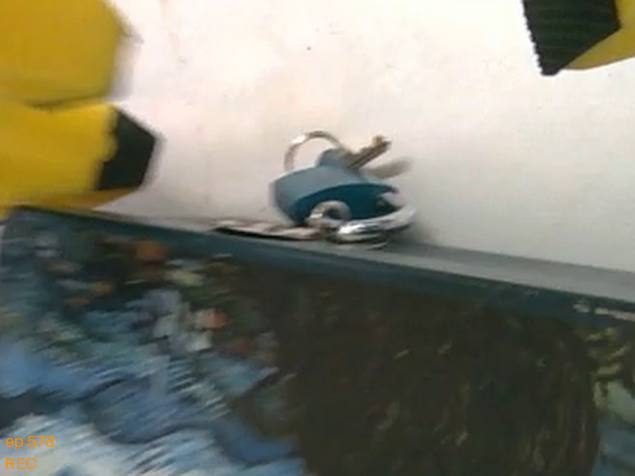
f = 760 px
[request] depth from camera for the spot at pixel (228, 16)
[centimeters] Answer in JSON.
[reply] {"answer_cm": 24.1}
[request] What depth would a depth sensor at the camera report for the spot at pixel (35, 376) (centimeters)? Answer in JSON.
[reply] {"answer_cm": 17.6}
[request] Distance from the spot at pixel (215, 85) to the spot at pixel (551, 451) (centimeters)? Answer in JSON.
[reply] {"answer_cm": 17.9}
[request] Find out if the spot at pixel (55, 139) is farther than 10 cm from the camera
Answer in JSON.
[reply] {"answer": true}
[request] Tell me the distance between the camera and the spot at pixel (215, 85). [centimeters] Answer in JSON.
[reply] {"answer_cm": 24.5}
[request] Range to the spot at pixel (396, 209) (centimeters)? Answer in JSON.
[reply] {"answer_cm": 19.6}
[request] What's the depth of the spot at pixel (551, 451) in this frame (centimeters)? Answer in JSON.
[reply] {"answer_cm": 9.5}
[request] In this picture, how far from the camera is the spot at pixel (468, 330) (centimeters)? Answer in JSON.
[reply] {"answer_cm": 10.2}
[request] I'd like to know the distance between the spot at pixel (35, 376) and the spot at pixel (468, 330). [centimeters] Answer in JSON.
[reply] {"answer_cm": 11.7}
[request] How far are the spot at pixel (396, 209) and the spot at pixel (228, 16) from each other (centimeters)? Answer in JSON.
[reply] {"answer_cm": 9.0}
